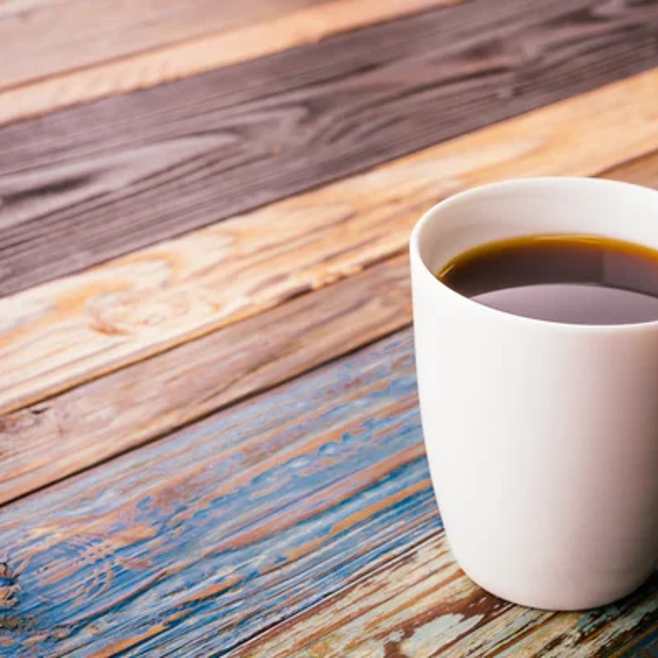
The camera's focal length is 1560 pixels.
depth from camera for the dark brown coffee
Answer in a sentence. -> It's 438mm away.
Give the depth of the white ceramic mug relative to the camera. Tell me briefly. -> Close to 384mm.
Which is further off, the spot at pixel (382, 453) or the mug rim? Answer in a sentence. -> The spot at pixel (382, 453) lies farther out.
